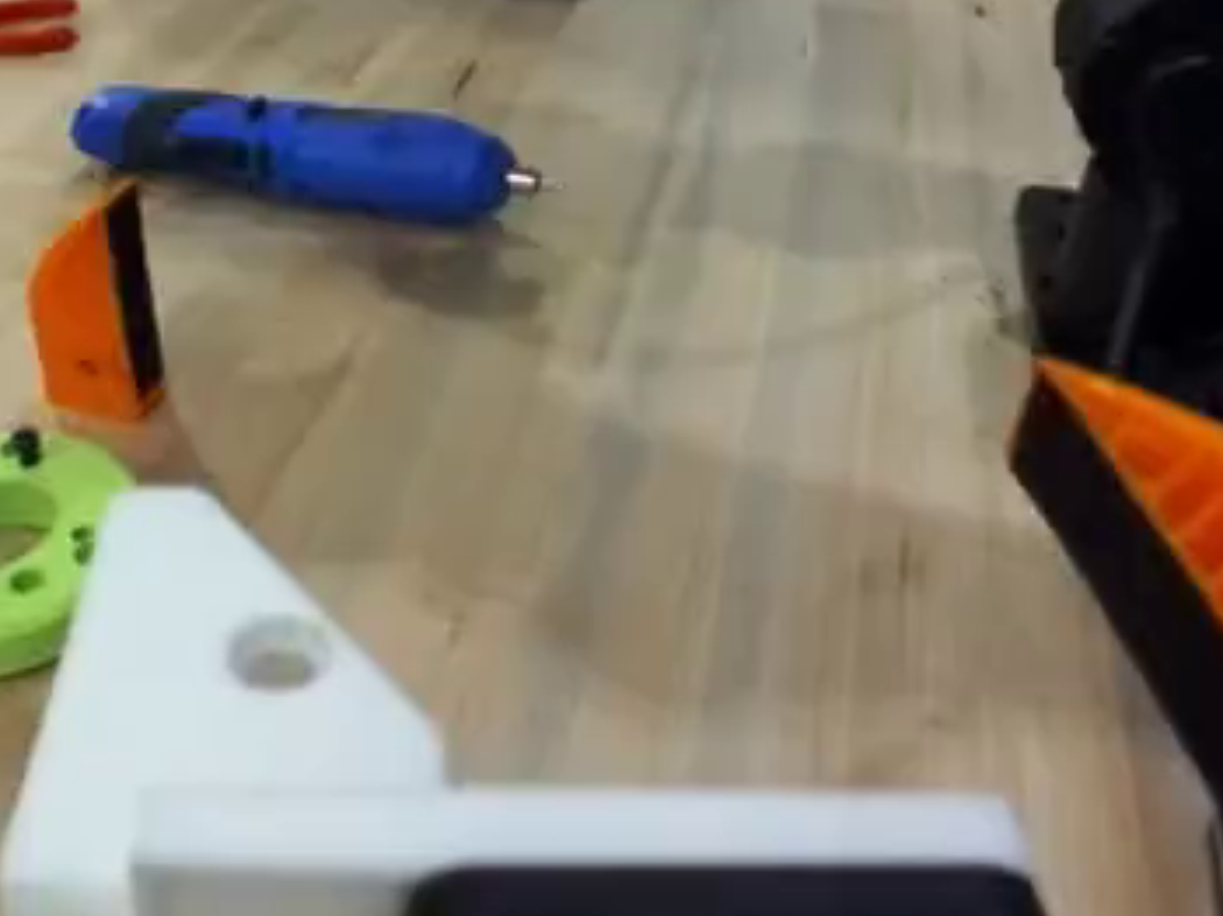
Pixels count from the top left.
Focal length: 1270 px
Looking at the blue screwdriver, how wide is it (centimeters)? 4.3 cm
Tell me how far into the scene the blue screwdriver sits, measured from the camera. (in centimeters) 53.3 cm
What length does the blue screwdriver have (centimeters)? 21.8 cm
